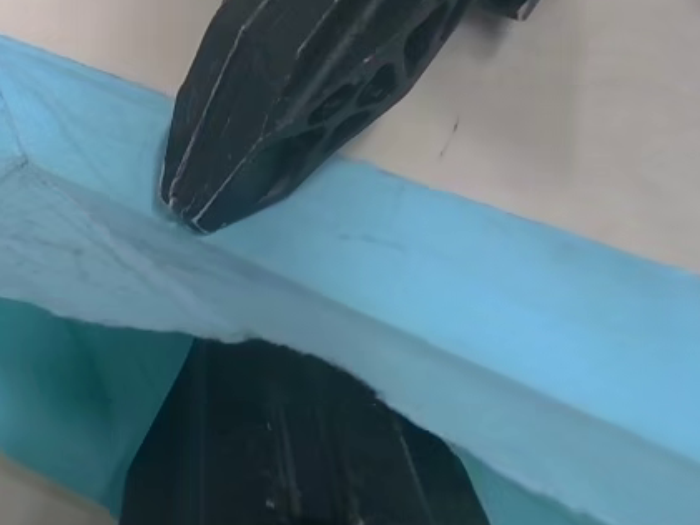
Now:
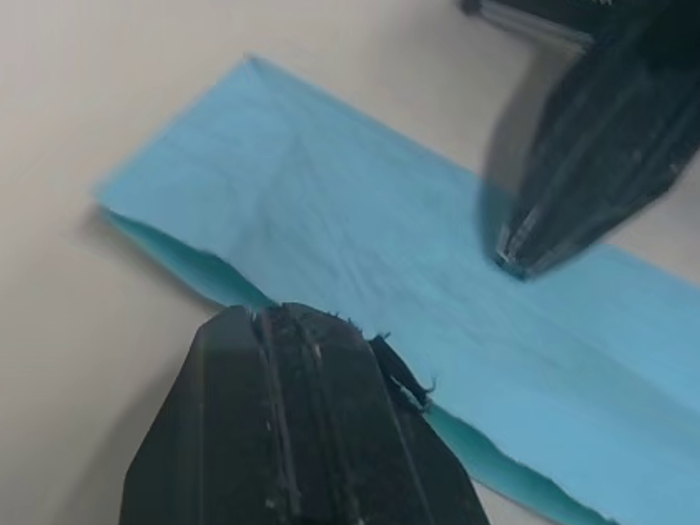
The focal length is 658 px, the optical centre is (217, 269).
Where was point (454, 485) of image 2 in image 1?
on the gripper
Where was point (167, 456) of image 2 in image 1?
on the gripper
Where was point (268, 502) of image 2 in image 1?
on the gripper
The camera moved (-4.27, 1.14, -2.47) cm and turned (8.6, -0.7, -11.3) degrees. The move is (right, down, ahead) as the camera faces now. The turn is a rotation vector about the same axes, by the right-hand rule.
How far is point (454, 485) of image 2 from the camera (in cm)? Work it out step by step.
In image 1: it moves with the camera, so can't triangulate
Estimated depth ≈ 6.3 cm
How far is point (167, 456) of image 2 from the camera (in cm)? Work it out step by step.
In image 1: it moves with the camera, so can't triangulate
Estimated depth ≈ 6.5 cm
